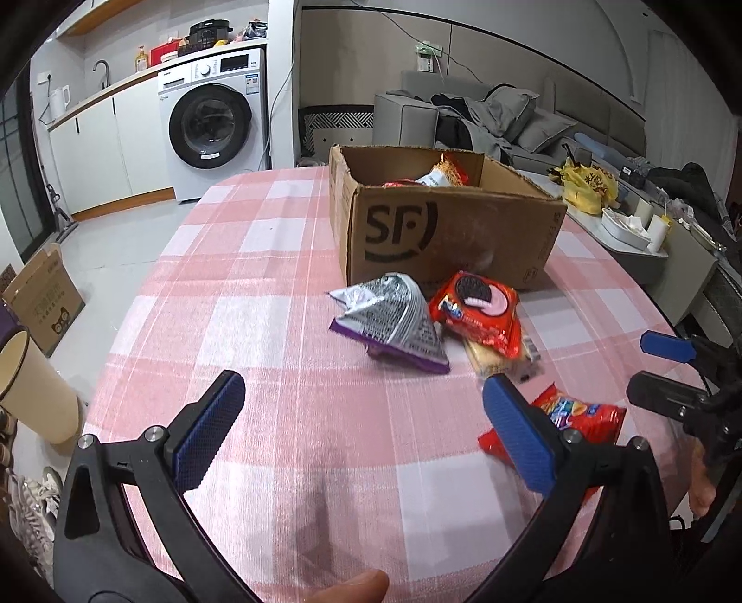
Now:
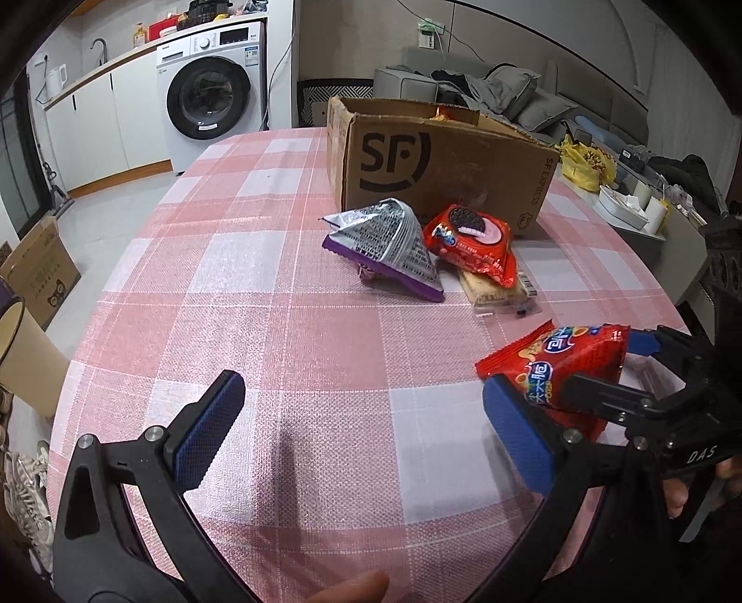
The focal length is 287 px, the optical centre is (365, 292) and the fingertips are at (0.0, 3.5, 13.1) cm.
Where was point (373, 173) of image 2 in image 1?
[378, 245]
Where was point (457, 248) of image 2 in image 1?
[463, 321]
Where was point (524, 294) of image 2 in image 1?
[528, 360]
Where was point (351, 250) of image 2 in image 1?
[358, 333]
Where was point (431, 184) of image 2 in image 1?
[437, 250]
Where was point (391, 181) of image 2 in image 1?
[397, 252]
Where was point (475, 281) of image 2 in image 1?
[480, 351]
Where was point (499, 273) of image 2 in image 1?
[504, 346]
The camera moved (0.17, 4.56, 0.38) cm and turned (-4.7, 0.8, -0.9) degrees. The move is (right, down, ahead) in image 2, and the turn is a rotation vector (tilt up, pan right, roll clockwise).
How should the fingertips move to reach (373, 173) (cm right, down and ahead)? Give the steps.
Match in image 1: (378, 245)
Lens distortion: too large to triangulate
Depth by eye: about 24.9 cm
Right of the camera: about 0.8 cm
Down from the camera: about -10.9 cm
Offset = (right, down, depth) - fingertips = (0.8, -10.9, 24.9) - (0.0, 3.5, 13.1) = (0.8, -14.4, 11.8) cm
Would the fingertips close on that exact spot? no
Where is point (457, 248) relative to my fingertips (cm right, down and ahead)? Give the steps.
Match in image 1: (463, 321)
Lens distortion: small
Corrected for the turn = (463, 321) rotated by (4.7, -0.8, 0.9) degrees = (458, 299)
Disparity in y = 299 - 248 = 51 px
Pixels from centre = 299 - 292 = 7 px
Depth = (focal length * move down - pixels from centre * move ahead) / disparity = (287 * 4.56 - 7 * 0.38) / 51 = (1308.72 - 2.66) / 51 = 1306.06 / 51 = 25.6 cm
Right of the camera: about 8.6 cm
Down from the camera: about -4.1 cm
Offset = (right, down, depth) - fingertips = (8.6, -4.1, 25.6) - (0.0, 3.5, 13.1) = (8.6, -7.6, 12.5) cm
Would the fingertips close on that exact spot? no
